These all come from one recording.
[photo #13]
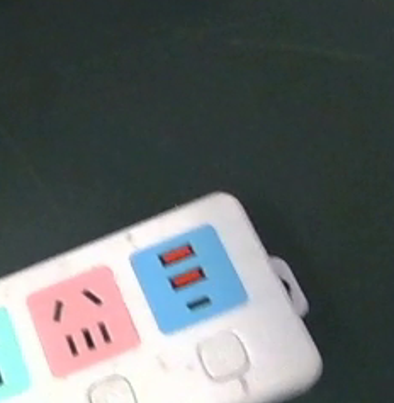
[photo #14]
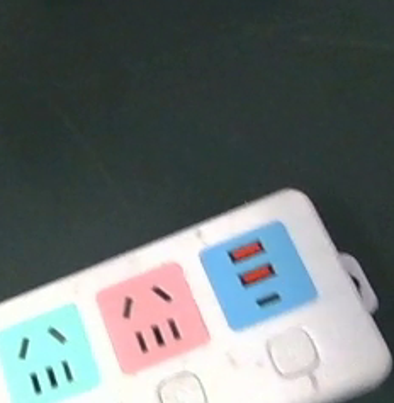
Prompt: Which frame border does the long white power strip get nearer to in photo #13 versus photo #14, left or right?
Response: left

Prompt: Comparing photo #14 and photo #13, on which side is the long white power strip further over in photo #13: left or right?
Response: left

